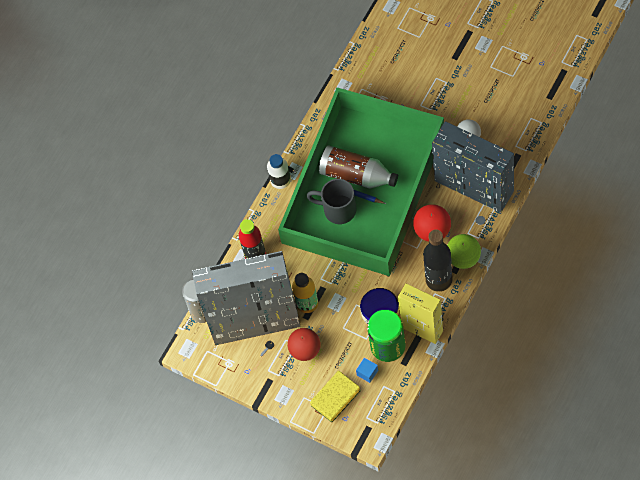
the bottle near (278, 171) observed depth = 4.4 m
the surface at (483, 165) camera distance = 4.2 m
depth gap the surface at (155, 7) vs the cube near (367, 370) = 1.5 m
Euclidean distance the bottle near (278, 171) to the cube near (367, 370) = 0.5 m
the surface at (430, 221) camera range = 4.3 m
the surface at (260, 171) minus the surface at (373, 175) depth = 1.1 m
